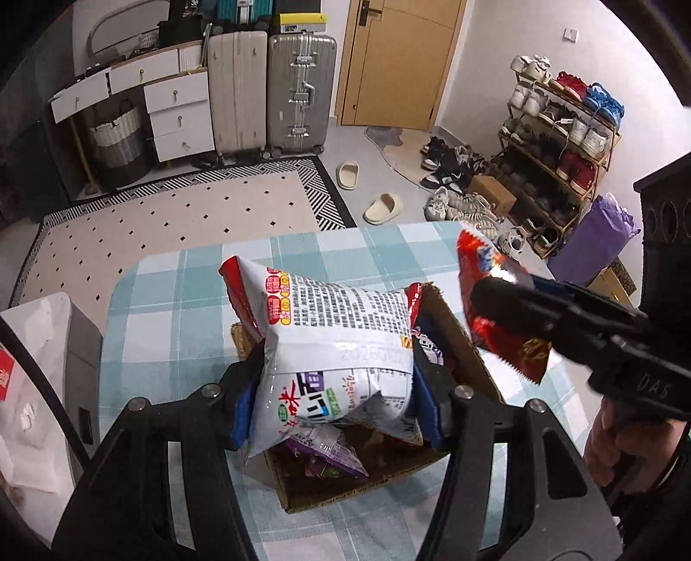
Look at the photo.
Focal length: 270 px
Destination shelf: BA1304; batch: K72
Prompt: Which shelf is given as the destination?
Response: BA1304

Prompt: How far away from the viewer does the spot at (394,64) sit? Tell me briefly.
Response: 161 centimeters, roughly.

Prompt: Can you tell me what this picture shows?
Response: Black grippers hold packaged snacks over a cardboard box on a checked table, in a room with suitcases, a rug and a shoe rack.

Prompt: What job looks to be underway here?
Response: Packaged snacks are being moved into or out of a cardboard box.

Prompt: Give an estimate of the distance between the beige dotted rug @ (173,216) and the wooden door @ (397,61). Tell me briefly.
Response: 200 centimeters or so.

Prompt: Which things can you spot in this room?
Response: Snack packets, cardboard box, table, suitcases, shoes, rug, door

